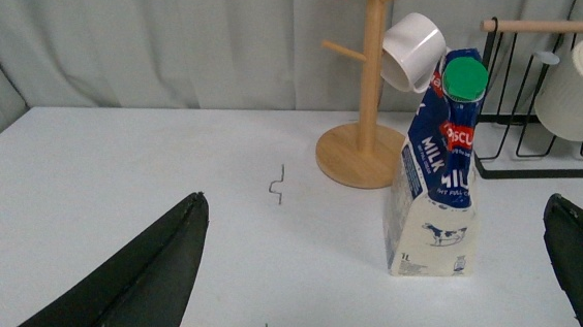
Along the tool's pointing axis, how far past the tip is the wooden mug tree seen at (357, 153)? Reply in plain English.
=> Only counting the approach direction, the wooden mug tree seen at (357, 153) is forward of the fingertip plane by 34.5 centimetres.
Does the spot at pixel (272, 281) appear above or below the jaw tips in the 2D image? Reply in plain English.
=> The spot at pixel (272, 281) appears below the jaw tips in the 2D image.
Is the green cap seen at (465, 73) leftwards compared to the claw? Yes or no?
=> no
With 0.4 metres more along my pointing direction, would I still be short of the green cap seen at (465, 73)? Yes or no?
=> no
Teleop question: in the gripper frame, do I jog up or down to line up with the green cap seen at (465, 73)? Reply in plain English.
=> In the end effector's frame, pointing straight at the green cap seen at (465, 73) requires the gripper to move down.
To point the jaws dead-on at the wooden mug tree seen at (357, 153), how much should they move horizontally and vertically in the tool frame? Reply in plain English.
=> To line the gripper up with the wooden mug tree seen at (357, 153) in its own frame, it should move 2.5 centimetres right and 23.6 centimetres down.
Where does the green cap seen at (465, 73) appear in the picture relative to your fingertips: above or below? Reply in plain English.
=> The green cap seen at (465, 73) appears above the fingertips in the picture.
